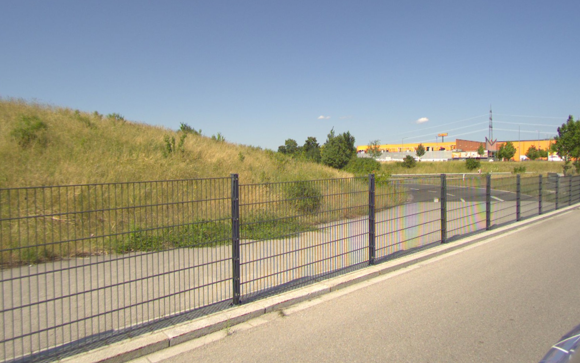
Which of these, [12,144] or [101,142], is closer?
[12,144]

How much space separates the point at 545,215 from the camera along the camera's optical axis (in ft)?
39.2

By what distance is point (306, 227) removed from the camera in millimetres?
10892

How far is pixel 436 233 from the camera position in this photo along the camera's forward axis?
29.6ft

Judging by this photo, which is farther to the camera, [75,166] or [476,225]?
[75,166]

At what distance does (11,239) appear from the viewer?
683cm

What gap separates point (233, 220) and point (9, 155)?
8.42m

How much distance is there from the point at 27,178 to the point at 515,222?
14.1 m

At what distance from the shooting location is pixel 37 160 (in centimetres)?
1277

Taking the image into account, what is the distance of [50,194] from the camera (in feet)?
32.4

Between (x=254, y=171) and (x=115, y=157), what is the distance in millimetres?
7077

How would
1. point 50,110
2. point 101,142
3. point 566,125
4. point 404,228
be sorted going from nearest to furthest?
point 404,228 < point 101,142 < point 50,110 < point 566,125

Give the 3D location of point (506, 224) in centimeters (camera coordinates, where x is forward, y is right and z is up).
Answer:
(998, 574, -109)

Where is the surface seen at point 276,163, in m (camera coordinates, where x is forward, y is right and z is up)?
(21.78, -0.84, 1.05)

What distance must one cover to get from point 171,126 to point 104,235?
2119cm

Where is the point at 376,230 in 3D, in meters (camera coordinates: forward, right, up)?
(9.96, 2.31, -1.27)

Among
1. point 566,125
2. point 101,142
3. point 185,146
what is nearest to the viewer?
point 101,142

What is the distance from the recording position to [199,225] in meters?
8.80

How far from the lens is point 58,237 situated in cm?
742

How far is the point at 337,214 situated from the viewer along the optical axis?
1381cm

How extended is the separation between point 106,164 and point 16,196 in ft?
10.7

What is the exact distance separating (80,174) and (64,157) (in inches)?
90.7

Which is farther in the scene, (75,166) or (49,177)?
(75,166)
